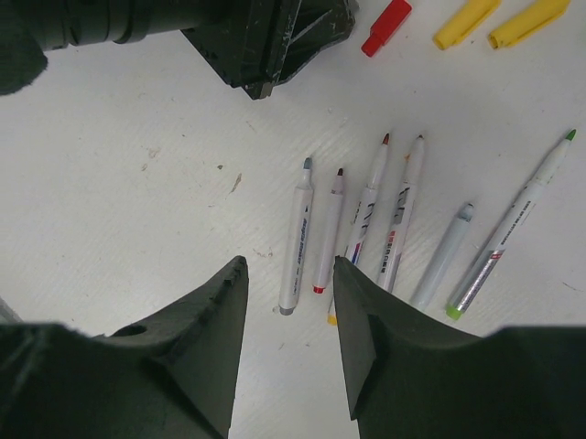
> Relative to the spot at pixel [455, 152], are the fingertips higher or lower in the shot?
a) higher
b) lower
b) lower
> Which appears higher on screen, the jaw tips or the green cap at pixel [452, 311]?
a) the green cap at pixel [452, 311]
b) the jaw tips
b) the jaw tips
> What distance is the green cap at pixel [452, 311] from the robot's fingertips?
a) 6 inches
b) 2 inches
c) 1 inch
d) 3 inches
a) 6 inches
